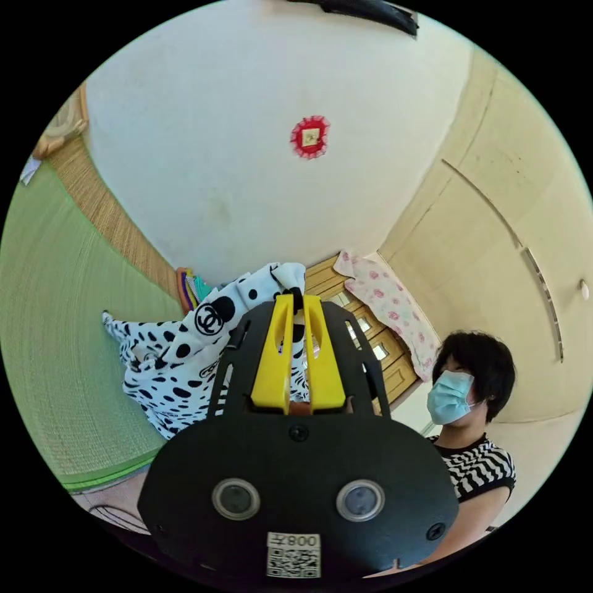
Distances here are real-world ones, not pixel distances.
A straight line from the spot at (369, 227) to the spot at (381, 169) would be 1.01 m long.
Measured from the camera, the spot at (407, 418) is 1.75 m away.
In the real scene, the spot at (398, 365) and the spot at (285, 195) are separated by 2.44 m, point to point.
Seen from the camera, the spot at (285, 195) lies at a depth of 1.26 m.
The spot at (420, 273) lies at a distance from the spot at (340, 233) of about 1.83 m.
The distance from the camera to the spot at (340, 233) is 2.14 m.
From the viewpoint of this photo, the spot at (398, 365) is 2.10 m away.
